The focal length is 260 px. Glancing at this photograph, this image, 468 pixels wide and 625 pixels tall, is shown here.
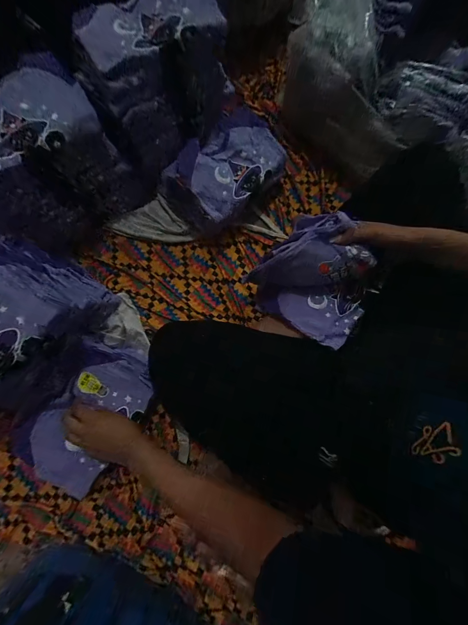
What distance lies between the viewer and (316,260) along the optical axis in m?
0.424

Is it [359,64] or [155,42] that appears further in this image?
[359,64]

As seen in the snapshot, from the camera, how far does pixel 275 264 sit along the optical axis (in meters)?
0.447

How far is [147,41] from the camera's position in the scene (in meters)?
0.397

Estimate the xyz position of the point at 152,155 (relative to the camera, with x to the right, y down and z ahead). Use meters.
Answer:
(-0.158, -0.302, 0.503)

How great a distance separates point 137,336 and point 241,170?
1.274 ft

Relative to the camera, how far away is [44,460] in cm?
43.7

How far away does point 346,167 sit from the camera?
0.590 metres

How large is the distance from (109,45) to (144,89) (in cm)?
6.5

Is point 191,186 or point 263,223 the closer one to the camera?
point 191,186

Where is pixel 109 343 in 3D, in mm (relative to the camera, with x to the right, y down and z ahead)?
(-244, 62, 512)

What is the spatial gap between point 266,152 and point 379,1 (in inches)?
12.30

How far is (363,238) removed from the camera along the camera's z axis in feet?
1.314

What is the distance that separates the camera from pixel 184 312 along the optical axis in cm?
55.4

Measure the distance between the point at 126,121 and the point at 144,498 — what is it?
2.211ft

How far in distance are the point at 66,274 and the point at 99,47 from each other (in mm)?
346

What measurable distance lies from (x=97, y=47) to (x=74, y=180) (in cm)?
19.4

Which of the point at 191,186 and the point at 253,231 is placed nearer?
the point at 191,186

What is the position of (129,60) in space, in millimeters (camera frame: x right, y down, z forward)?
(-157, -379, 394)

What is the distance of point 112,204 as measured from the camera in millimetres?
542

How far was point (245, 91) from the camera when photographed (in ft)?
2.073
